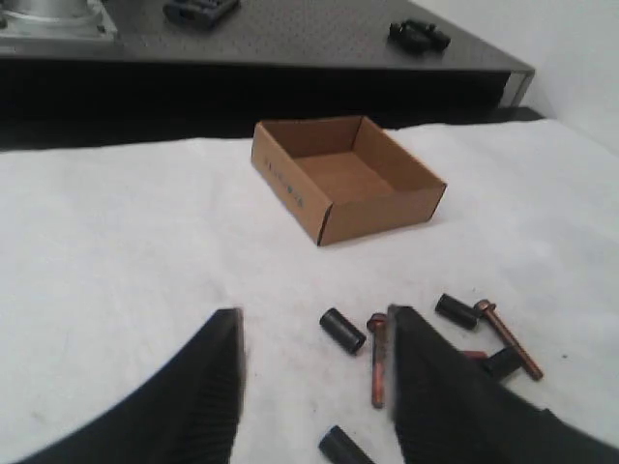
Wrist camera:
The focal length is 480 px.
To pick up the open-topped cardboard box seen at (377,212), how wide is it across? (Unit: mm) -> 177 mm.
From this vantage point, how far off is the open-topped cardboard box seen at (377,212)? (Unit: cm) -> 45.9 cm.
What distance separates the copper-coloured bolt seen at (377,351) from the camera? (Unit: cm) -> 35.4 cm.
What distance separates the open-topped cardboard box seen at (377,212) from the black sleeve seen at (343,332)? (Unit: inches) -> 5.6 in.
